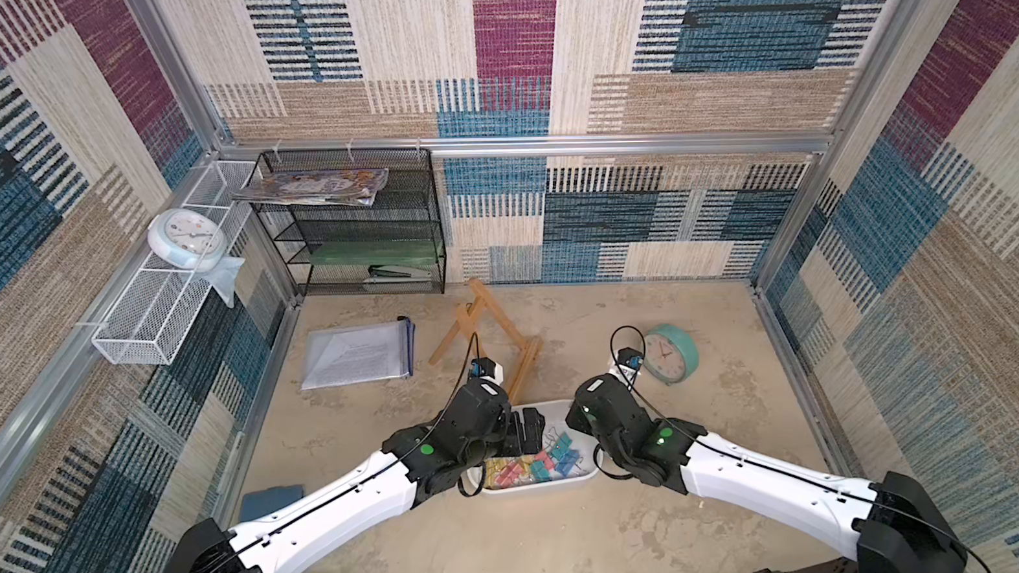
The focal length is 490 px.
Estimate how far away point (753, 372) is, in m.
1.06
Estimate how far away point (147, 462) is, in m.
0.77
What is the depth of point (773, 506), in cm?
49.7
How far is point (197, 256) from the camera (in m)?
0.74
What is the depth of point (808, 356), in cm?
109.6
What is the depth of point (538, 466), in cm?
90.2
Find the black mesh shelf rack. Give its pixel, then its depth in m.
(327, 247), 1.116 m
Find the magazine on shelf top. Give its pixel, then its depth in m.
(358, 187), 0.884 m
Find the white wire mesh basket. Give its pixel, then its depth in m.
(148, 322), 0.712 m
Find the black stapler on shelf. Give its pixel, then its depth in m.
(379, 271), 1.129 m
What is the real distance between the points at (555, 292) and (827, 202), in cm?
60.4
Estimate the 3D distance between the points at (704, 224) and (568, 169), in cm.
36.1
